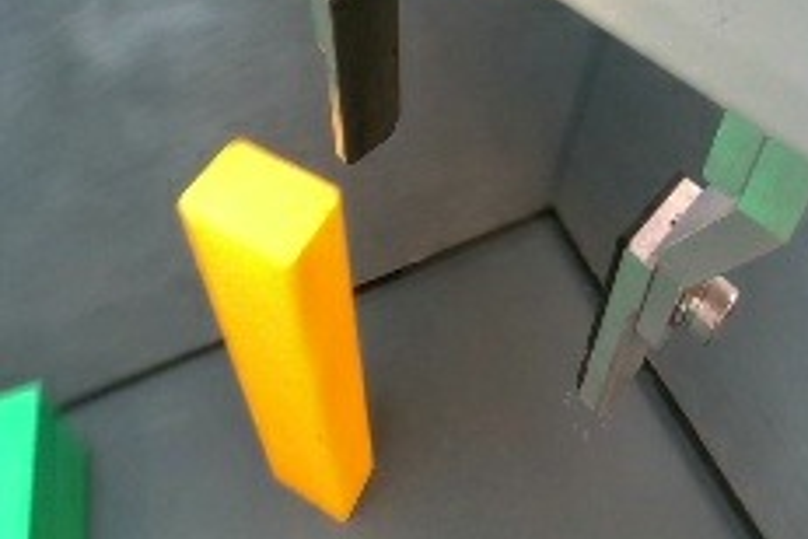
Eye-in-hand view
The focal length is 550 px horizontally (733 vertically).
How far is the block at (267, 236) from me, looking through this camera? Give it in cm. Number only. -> 18.3
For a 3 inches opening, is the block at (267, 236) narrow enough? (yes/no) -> Yes
